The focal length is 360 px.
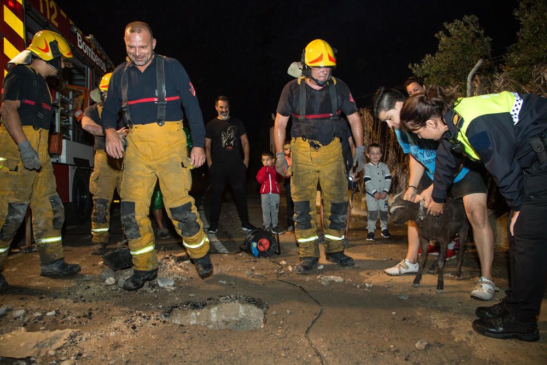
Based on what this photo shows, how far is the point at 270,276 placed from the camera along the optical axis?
3945 mm

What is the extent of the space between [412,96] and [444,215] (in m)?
1.26

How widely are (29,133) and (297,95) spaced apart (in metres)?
2.90

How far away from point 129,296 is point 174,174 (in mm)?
1210

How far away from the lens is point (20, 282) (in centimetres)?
367

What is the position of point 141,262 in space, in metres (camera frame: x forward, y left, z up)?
(3.47, 1.28, -0.78)

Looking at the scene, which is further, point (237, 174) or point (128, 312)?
point (237, 174)

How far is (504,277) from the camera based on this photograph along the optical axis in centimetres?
374

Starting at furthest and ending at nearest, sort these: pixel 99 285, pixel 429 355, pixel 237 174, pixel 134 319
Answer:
pixel 237 174 → pixel 99 285 → pixel 134 319 → pixel 429 355

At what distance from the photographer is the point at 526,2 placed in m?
5.57

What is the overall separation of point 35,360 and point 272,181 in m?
4.53

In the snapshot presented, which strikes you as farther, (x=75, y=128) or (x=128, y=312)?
(x=75, y=128)

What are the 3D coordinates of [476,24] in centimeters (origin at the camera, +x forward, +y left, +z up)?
(675, -384, 300)

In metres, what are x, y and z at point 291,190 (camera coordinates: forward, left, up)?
(4.35, -0.22, -0.10)

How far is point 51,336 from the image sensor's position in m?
2.52

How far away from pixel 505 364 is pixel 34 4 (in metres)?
6.74

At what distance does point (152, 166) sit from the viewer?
3361 millimetres

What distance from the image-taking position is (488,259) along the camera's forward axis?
323cm

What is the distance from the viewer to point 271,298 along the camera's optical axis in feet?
10.7

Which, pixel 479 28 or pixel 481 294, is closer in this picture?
pixel 481 294

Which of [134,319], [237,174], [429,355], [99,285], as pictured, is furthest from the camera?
[237,174]

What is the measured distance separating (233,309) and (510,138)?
2.35 m

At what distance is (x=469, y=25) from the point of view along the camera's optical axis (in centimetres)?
689
